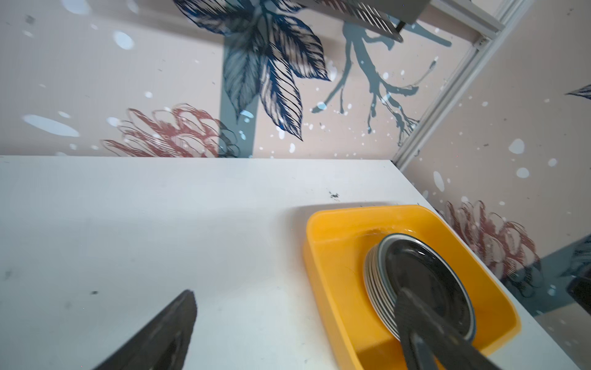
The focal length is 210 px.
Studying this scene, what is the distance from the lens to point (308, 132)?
0.58 meters

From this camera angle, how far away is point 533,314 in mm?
505

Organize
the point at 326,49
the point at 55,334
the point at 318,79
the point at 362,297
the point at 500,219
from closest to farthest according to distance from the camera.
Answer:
the point at 55,334 → the point at 362,297 → the point at 326,49 → the point at 318,79 → the point at 500,219

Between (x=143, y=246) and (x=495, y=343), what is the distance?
0.54 m

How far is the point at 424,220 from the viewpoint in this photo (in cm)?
49.6

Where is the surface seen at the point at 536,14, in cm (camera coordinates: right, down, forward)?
(55.1, -35.4, 47.1)

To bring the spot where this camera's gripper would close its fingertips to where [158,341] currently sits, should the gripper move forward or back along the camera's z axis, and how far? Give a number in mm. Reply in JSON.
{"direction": "back", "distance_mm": 26}

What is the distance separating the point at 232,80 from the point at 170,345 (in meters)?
0.44

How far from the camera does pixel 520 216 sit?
1.676 ft

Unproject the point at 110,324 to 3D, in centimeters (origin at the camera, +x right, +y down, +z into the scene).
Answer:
(-22.1, 16.2, 24.9)

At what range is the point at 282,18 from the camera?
38.9 centimetres

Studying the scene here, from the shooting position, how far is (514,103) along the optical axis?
513mm

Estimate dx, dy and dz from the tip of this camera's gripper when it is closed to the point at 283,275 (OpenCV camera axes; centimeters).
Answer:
(-1.8, 9.9, 25.6)

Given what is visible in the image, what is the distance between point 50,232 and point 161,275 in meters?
0.17

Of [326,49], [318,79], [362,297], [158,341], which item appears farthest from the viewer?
[318,79]

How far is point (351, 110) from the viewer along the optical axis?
0.59 meters

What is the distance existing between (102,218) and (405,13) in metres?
0.54

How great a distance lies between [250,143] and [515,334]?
59.7cm

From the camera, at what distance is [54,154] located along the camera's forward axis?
1.284 ft

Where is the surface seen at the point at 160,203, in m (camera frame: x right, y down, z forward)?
(-0.243, 0.038, 0.378)

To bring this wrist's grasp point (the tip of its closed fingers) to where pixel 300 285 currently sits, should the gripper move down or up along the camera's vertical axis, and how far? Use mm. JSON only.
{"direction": "down", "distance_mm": 113}

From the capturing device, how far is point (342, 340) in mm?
250

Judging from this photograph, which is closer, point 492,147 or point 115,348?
point 115,348

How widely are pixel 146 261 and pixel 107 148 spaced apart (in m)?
0.26

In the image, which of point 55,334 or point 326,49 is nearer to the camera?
point 55,334

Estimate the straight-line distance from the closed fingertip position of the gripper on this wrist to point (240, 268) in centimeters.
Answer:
27.3

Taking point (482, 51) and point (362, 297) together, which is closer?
point (362, 297)
